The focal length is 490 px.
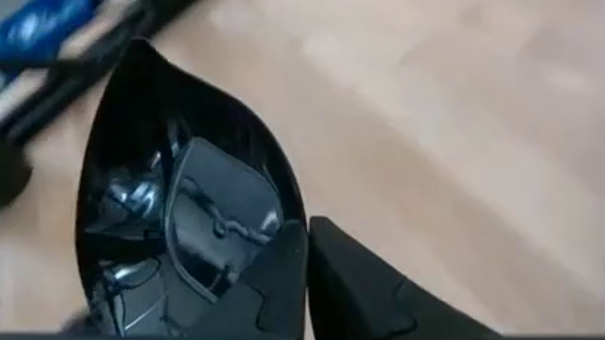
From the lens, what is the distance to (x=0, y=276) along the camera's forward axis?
1.575 ft

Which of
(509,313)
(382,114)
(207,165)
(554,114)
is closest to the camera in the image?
(207,165)

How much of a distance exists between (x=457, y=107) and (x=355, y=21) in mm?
149

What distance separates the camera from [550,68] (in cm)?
35.3

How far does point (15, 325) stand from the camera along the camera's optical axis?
16.94 inches

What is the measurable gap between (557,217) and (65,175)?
0.481 m

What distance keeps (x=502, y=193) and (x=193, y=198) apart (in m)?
0.233

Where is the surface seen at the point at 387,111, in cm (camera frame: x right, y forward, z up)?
(6.6, 38.8, 4.6)

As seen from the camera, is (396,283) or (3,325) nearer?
(396,283)

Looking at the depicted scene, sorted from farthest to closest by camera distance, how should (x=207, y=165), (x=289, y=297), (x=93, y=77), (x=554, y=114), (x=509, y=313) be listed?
1. (x=93, y=77)
2. (x=554, y=114)
3. (x=509, y=313)
4. (x=207, y=165)
5. (x=289, y=297)

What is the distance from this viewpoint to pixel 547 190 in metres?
0.309

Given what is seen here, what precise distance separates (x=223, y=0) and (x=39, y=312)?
1.332 ft

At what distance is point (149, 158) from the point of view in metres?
0.153

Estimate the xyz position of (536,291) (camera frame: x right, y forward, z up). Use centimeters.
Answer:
(12.8, 28.1, -6.7)

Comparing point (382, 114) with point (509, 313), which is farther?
point (382, 114)

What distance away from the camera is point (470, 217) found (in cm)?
31.8

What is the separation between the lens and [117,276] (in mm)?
155

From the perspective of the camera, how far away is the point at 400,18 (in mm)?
439

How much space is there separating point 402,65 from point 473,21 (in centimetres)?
6.6

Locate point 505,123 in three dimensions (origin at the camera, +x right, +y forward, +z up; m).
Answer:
(0.138, 0.344, 0.032)

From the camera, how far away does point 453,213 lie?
0.324m

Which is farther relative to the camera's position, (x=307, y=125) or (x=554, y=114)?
(x=307, y=125)

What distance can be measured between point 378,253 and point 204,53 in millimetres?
328
